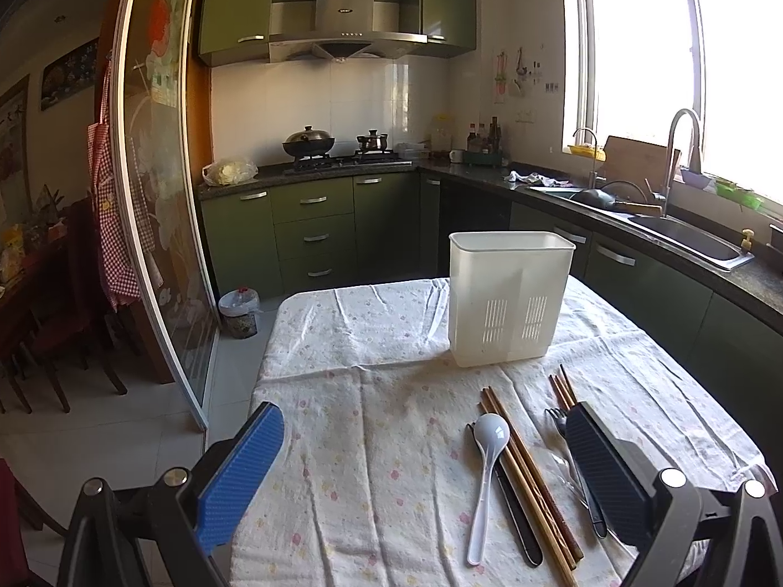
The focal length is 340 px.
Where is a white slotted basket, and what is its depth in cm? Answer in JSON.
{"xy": [508, 277], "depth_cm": 36.5}
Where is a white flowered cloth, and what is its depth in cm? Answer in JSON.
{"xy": [348, 564], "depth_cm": 20.6}
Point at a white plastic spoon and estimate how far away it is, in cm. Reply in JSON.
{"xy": [492, 432], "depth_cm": 30.9}
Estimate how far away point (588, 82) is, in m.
1.353
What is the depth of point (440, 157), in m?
2.295
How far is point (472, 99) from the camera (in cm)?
201.4
